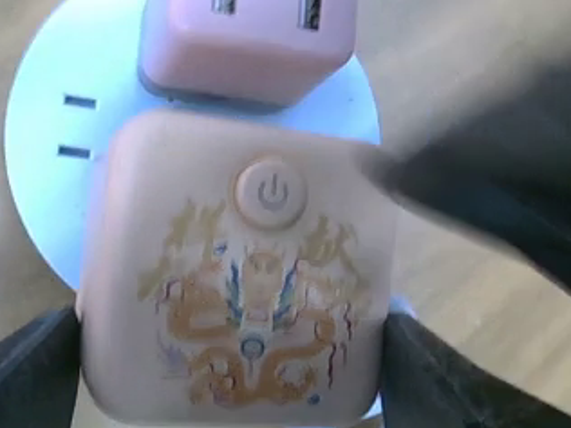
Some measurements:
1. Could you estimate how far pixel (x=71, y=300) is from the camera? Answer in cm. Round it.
21 centimeters.
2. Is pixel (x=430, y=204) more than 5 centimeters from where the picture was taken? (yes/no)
Yes.
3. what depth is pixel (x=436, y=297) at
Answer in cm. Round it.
25 centimeters.
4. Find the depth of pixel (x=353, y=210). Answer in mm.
132 millimeters.
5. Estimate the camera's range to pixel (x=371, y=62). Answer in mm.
235 millimeters.
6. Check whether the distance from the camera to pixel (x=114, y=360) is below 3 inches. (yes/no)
No.
